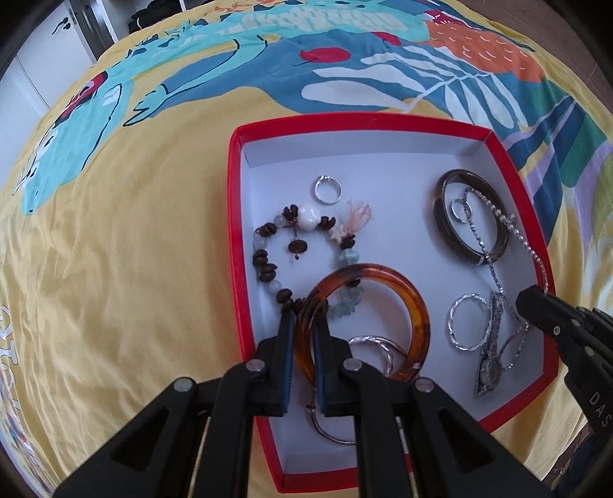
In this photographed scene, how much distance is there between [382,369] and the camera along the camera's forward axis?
0.121 metres

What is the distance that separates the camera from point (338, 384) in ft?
0.235

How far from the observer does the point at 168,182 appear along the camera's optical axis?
0.513ft

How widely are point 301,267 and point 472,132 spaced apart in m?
0.174

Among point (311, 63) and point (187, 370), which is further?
point (311, 63)

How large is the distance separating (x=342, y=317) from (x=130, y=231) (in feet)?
0.552

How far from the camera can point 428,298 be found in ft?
0.433

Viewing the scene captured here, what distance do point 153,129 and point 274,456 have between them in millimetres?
282

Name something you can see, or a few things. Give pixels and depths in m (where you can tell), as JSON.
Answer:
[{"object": "bed", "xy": [134, 268], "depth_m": 0.140}, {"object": "red box", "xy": [360, 123], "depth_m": 0.132}, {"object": "beaded bracelet", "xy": [276, 245]}, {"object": "amber bangle", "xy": [383, 303]}, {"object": "watch", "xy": [490, 364], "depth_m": 0.111}]

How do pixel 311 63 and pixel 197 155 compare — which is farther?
pixel 311 63

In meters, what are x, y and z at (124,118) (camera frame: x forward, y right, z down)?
(0.193, -0.226, -0.177)

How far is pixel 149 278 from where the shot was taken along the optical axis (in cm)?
13.7

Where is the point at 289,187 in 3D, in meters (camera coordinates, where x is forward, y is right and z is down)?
(0.151, -0.009, -0.047)

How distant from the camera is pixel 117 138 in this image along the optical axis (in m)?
0.180

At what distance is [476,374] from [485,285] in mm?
65

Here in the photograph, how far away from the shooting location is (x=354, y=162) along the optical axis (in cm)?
15.6

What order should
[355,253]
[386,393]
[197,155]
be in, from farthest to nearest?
[197,155] > [355,253] > [386,393]

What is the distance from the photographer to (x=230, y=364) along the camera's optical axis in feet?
0.397
